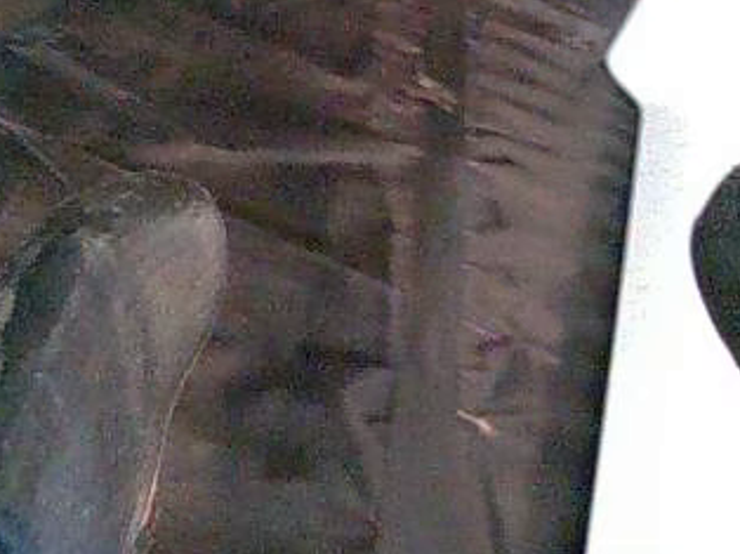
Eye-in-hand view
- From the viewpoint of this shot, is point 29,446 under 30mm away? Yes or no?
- No.
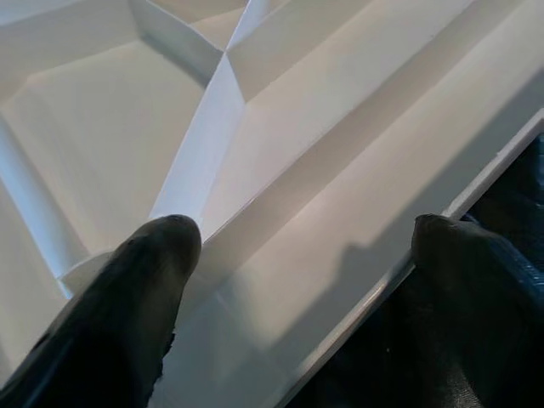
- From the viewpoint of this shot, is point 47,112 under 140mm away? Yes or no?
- No.
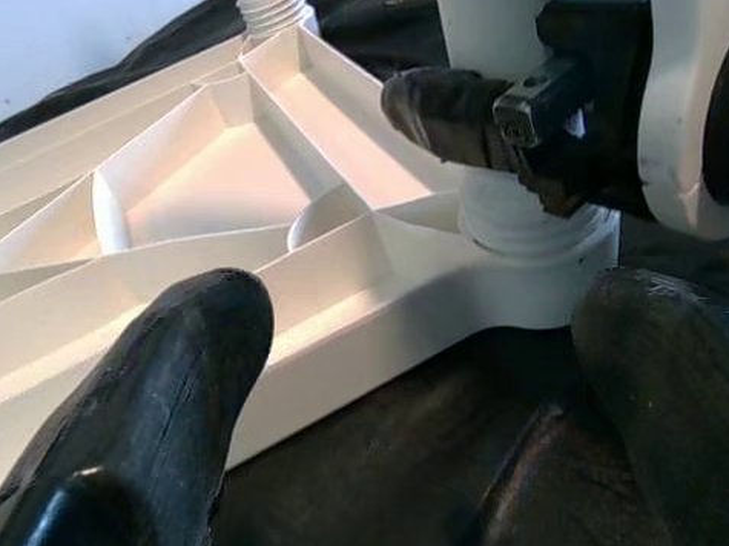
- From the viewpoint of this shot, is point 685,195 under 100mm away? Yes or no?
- No.
